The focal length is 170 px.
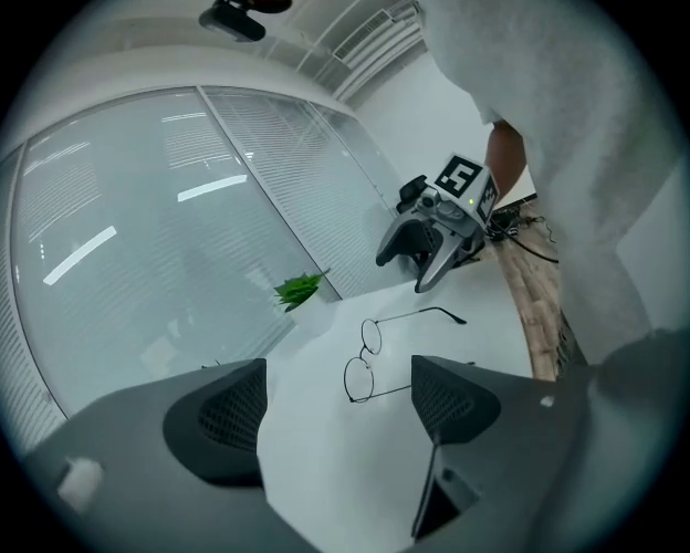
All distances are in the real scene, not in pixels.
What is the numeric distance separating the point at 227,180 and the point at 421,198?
2.429ft

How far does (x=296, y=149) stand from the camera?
884mm

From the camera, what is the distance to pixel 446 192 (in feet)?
0.627

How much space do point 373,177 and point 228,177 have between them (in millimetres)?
1340

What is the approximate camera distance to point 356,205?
44.59 inches

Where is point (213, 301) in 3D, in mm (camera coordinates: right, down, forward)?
(-410, 77, 439)

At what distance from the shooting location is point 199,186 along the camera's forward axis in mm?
467

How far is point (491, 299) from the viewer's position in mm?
187

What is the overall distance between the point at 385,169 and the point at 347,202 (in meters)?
1.233

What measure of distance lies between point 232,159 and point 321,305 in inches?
30.65

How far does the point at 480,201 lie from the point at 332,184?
1.029 m

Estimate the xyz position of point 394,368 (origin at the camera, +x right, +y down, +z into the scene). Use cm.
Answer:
(6.4, 12.1, 19.6)

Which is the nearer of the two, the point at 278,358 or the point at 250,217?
the point at 278,358

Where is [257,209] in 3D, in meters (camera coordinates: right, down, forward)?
(-0.364, -0.280, 0.619)

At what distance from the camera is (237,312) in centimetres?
48.1

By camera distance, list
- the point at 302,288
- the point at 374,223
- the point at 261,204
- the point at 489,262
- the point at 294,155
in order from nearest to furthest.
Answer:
1. the point at 489,262
2. the point at 302,288
3. the point at 261,204
4. the point at 294,155
5. the point at 374,223

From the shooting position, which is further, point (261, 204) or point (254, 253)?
point (261, 204)

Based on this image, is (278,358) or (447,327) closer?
(447,327)

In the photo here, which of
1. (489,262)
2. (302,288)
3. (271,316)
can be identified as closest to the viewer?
(489,262)

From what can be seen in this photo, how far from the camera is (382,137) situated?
202.5 cm

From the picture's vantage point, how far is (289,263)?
2.168 feet

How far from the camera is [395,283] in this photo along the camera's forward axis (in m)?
1.180

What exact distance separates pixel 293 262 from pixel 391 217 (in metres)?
1.148
